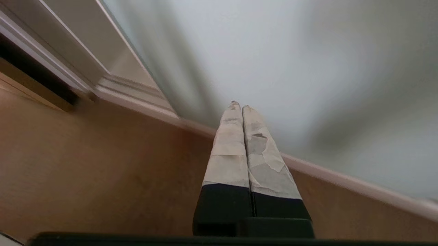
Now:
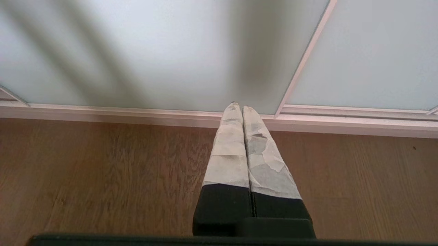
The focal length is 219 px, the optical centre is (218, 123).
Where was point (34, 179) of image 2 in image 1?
[129, 160]
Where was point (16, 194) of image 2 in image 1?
[117, 168]
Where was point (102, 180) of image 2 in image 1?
[175, 178]
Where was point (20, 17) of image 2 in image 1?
[156, 60]
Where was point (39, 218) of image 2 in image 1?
[127, 192]
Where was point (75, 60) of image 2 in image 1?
[182, 89]
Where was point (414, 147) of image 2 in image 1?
out of view
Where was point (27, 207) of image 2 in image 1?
[122, 180]
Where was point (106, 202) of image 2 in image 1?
[174, 198]
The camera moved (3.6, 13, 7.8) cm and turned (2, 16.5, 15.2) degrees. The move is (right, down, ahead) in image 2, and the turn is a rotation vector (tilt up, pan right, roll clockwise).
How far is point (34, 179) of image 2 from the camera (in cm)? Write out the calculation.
Same point in image 1: (129, 160)
Lens distortion: small
Without the rotation = (129, 160) rotated by (-2, -16.5, -15.2) degrees = (60, 211)
Disparity in y = 211 - 179 = 32 px
Pixels from centre = 211 - 123 = 88 px
Depth = (focal length * move down - pixels from centre * move ahead) / disparity = (219 * 13 - 88 * 7.8) / 32 = (2847 - 686.4) / 32 = 2160.6 / 32 = 67.5 cm
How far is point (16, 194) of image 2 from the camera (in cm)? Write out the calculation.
Same point in image 1: (117, 168)
Lens distortion: small
Without the rotation = (117, 168) rotated by (-2, -16.5, -15.2) degrees = (46, 225)
Disparity in y = 225 - 194 = 31 px
Pixels from centre = 225 - 123 = 102 px
Depth = (focal length * move down - pixels from centre * move ahead) / disparity = (219 * 13 - 102 * 7.8) / 31 = (2847 - 795.6) / 31 = 2051.4 / 31 = 66.2 cm
